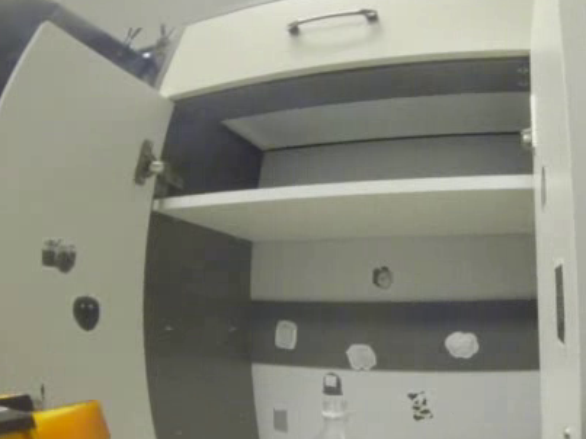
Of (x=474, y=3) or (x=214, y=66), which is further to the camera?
(x=214, y=66)

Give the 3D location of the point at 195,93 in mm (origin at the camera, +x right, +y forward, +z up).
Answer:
(-145, 603, 182)

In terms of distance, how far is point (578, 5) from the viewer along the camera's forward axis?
163mm

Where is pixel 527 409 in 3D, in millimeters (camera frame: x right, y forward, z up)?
(349, 614, -352)

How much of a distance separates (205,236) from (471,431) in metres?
0.547

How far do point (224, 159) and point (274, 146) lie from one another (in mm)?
112

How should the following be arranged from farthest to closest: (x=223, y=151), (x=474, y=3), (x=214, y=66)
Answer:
(x=223, y=151) → (x=214, y=66) → (x=474, y=3)

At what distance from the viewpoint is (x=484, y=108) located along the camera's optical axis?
0.577 m

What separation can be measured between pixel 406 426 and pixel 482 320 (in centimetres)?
24.2

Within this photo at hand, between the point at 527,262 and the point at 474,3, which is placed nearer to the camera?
the point at 474,3

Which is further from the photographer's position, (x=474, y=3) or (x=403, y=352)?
(x=403, y=352)

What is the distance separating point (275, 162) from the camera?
82.2cm

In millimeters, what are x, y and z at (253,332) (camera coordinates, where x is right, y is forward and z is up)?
(-77, 775, -207)

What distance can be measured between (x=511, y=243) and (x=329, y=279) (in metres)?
0.305

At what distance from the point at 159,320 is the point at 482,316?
48.9cm

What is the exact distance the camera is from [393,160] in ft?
2.476

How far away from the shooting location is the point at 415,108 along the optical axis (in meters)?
0.611

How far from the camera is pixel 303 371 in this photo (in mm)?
742

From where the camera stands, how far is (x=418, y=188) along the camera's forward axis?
0.454 meters

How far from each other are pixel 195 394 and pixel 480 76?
0.618 m

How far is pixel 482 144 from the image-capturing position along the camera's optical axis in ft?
2.291

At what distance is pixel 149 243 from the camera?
0.596 m

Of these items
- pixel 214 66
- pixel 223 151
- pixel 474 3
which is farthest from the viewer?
pixel 223 151
